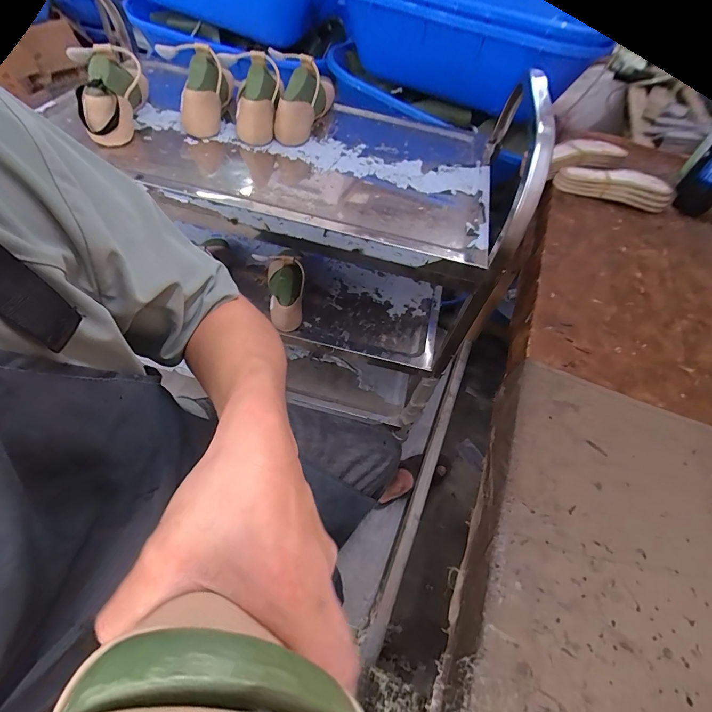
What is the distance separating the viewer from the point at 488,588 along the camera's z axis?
33.2cm

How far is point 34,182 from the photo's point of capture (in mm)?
194

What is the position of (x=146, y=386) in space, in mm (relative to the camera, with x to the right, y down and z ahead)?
(-162, 24, 285)

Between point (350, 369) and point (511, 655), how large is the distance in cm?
82.0

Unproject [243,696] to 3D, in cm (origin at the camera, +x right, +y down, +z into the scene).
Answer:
(-2.5, 7.5, 8.2)

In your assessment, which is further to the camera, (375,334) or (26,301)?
(375,334)

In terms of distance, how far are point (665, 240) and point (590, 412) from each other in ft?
1.518

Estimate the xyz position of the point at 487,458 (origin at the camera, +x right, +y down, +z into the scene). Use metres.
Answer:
(0.169, 0.132, 0.474)

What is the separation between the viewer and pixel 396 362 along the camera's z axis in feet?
2.494

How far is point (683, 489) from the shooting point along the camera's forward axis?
0.403 m

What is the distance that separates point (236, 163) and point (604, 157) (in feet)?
2.505

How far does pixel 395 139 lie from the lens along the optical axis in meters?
0.763

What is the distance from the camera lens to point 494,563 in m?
0.343

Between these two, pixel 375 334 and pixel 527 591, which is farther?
pixel 375 334

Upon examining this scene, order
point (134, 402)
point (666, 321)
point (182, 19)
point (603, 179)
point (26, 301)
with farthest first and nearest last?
1. point (182, 19)
2. point (603, 179)
3. point (666, 321)
4. point (134, 402)
5. point (26, 301)

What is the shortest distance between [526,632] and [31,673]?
35.9cm

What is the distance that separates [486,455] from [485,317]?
795mm

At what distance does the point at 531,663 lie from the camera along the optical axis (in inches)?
11.84

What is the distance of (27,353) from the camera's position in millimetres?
188

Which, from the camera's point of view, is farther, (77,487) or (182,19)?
(182,19)

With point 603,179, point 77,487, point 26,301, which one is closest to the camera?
point 26,301

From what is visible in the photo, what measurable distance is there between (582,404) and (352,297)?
562 millimetres

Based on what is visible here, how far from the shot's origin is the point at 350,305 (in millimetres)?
855
